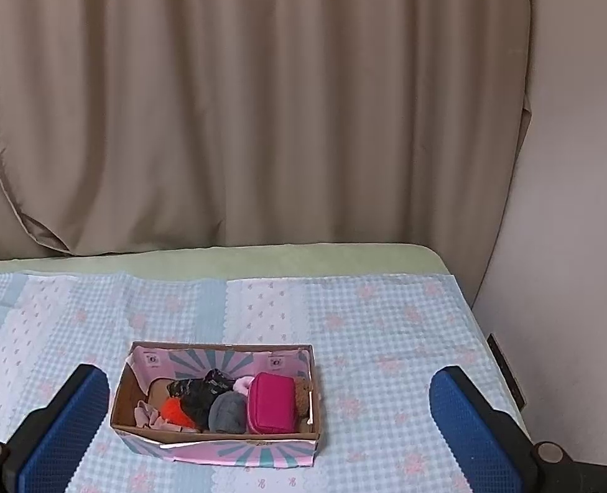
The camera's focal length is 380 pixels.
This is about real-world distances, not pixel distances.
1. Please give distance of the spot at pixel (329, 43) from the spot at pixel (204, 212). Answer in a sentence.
The direct distance between the spot at pixel (329, 43) and the spot at pixel (204, 212) works out to 21.6 in.
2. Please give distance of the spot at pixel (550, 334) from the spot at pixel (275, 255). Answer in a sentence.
The direct distance between the spot at pixel (550, 334) and the spot at pixel (275, 255) works out to 28.3 in.
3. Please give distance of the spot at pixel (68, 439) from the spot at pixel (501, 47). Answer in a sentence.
The direct distance between the spot at pixel (68, 439) and the spot at pixel (501, 47) works out to 39.0 in.
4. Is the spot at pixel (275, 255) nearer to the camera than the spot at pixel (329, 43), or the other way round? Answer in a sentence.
Between the spot at pixel (329, 43) and the spot at pixel (275, 255), the one more in the foreground is the spot at pixel (329, 43).
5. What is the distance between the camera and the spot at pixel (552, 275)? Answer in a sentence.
Looking through the camera, the spot at pixel (552, 275) is about 28.9 in away.
